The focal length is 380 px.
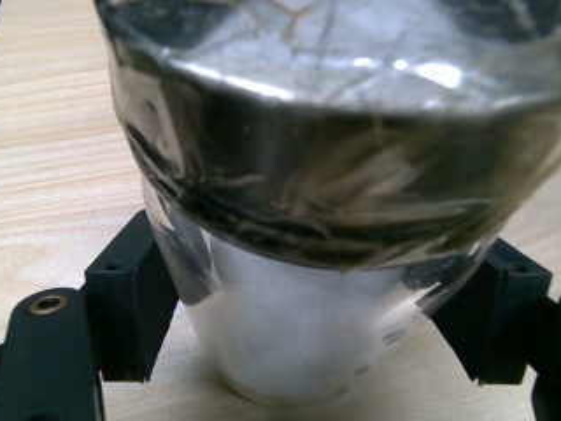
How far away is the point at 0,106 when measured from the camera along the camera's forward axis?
265 millimetres

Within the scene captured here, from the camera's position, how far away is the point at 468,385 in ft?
0.507

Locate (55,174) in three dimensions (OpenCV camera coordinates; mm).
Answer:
(-140, -22, 228)

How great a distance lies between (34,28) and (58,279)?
0.874ft

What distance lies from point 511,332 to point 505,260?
0.047ft

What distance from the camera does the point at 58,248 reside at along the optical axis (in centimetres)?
19.8

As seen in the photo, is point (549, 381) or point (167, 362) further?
point (167, 362)

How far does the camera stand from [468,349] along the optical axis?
0.279ft

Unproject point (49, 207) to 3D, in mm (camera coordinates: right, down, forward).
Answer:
(-133, -2, 213)

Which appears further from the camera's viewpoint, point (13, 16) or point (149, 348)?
point (13, 16)

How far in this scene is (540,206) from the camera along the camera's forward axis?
206 mm

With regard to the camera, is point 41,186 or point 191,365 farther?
point 41,186

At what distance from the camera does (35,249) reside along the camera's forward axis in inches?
7.74

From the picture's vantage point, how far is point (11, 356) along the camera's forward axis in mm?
54

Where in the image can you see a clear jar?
(304, 334)

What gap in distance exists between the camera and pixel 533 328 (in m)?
0.075
